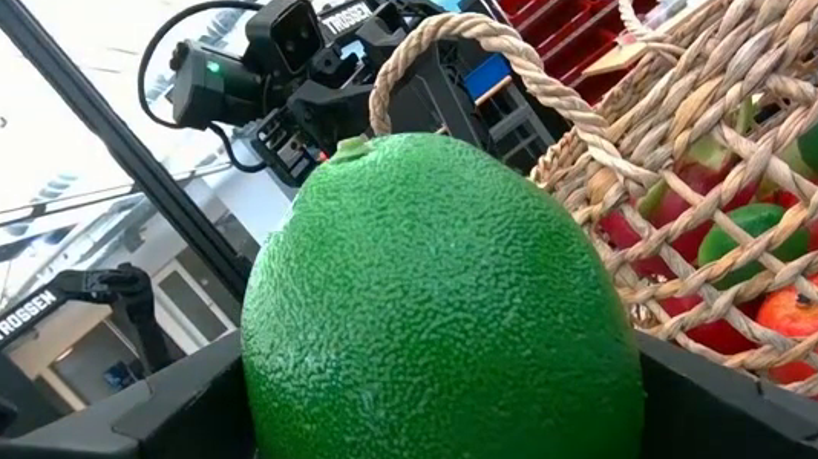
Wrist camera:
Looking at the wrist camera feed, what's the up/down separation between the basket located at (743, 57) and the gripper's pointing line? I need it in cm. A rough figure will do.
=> up 6 cm
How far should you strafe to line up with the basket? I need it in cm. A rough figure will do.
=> right 12 cm
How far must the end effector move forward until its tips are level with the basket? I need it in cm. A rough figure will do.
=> 10 cm
